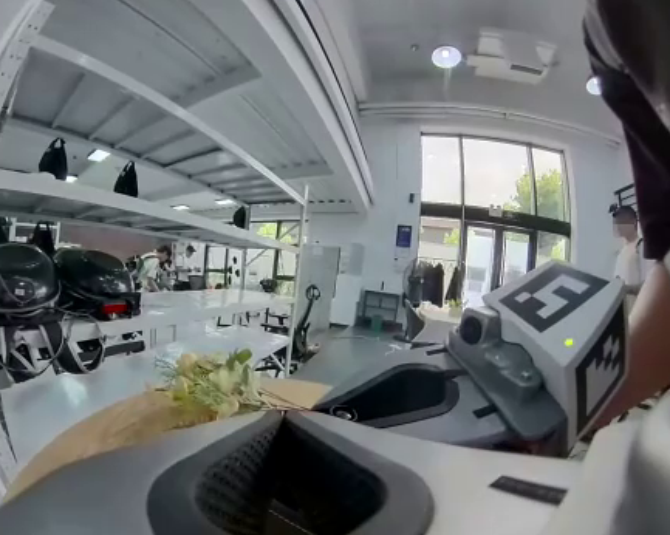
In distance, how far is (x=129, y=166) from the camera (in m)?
0.953

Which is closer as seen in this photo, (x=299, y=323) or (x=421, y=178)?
(x=299, y=323)

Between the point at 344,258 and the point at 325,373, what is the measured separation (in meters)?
2.907

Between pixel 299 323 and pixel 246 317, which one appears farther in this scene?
pixel 246 317

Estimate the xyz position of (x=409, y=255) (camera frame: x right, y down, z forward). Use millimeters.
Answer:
(1447, -235, 4644)

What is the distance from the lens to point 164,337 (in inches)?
93.79

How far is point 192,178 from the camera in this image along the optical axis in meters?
1.394

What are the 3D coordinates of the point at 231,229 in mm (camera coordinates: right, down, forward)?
(-516, -204, 1104)

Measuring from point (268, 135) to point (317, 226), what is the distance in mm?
2543

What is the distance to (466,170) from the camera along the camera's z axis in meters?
4.688

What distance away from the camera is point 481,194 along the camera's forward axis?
461.5 cm

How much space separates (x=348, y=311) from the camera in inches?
178.22

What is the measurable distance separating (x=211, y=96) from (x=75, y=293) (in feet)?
6.154

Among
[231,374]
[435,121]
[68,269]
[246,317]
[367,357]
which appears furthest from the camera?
[435,121]

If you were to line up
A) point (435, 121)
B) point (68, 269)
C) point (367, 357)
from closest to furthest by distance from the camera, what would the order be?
1. point (68, 269)
2. point (367, 357)
3. point (435, 121)

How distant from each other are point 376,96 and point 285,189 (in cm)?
439.3

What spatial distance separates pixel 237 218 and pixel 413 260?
3573 mm

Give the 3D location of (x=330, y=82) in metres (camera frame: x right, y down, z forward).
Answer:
(0.034, -1.578, 1.780)

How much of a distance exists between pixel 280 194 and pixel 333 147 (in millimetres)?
1042

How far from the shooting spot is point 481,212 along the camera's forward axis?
181.02 inches

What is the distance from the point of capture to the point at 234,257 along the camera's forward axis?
5094mm

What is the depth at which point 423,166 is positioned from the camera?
4.831m

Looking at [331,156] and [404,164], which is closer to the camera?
[331,156]
